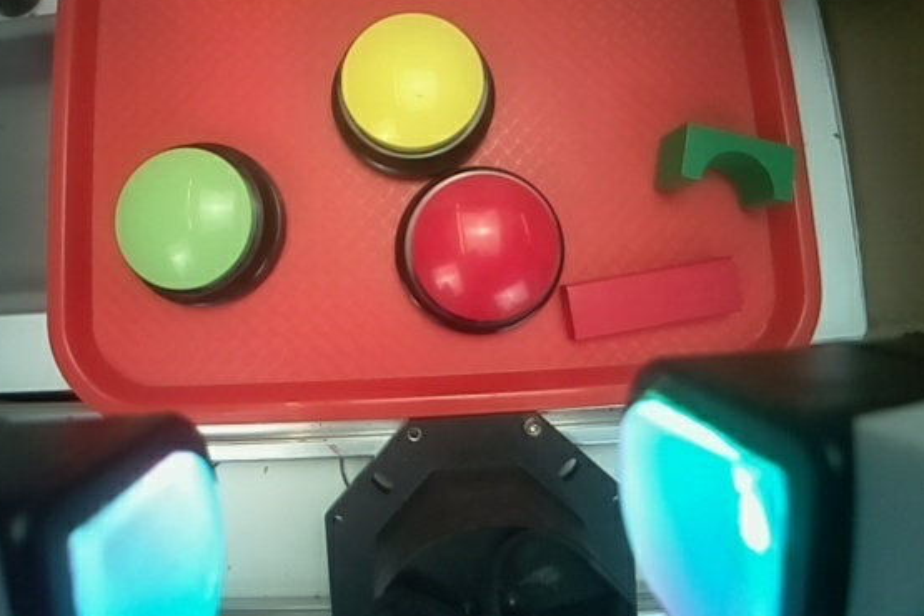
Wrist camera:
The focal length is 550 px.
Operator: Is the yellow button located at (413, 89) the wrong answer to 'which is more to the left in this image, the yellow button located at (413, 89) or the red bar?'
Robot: no
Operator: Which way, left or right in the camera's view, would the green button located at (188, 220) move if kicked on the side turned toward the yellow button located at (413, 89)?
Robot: left
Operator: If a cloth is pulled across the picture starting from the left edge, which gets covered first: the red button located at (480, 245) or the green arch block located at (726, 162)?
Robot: the red button
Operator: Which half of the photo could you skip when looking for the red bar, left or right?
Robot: left
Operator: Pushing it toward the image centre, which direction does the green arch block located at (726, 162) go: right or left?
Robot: left
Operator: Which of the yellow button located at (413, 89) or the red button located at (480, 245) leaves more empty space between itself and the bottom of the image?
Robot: the yellow button
